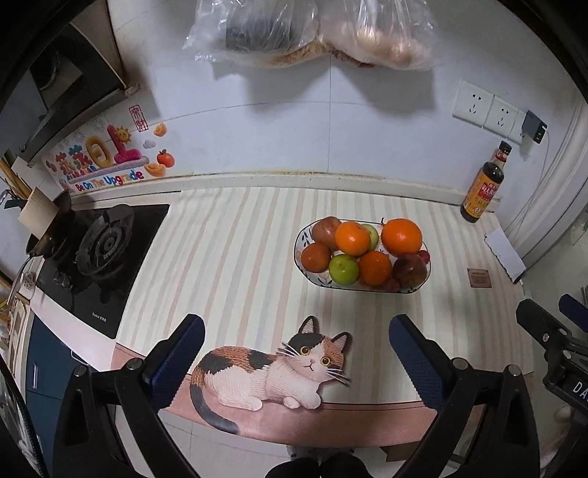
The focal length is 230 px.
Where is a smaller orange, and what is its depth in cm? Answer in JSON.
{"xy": [374, 264], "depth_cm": 37.2}
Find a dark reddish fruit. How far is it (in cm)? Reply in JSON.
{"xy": [315, 257], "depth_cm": 38.3}
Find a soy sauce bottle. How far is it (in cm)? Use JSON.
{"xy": [476, 196], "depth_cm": 41.7}
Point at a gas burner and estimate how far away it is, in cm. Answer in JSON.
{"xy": [103, 246], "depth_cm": 48.3}
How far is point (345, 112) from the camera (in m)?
0.384
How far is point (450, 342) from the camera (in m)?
0.328
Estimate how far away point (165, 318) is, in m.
0.391
